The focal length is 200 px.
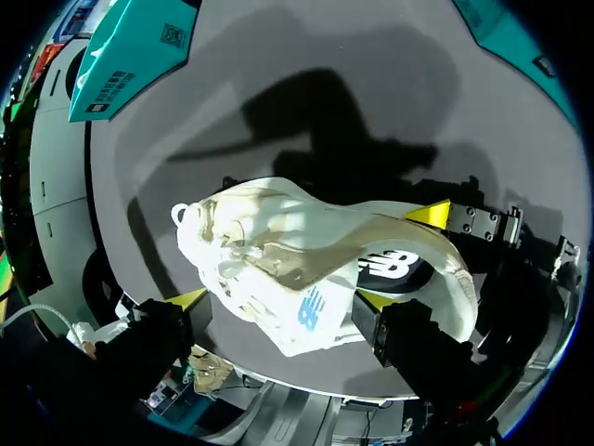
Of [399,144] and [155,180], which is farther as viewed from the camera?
[155,180]

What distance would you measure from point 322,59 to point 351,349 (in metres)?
0.368

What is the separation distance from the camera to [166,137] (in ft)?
0.785

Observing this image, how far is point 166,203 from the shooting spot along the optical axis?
0.276 metres

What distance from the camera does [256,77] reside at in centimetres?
17.3

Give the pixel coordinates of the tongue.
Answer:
(303, 303)

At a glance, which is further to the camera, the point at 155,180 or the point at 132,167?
the point at 132,167

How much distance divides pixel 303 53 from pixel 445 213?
20.0 cm

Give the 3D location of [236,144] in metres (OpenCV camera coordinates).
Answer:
(-0.062, -0.088, 0.205)

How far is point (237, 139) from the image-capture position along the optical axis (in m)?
0.203

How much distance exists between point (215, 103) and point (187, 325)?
235mm

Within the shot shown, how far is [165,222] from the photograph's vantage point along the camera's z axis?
0.291 m

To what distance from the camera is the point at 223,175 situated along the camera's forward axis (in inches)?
8.74

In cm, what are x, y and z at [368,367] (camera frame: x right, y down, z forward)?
(12.8, 23.7, 23.8)

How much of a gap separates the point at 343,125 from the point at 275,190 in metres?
0.090

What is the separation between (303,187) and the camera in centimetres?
19.4

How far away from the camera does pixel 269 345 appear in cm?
29.2

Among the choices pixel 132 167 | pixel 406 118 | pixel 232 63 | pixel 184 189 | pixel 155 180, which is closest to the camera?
pixel 406 118
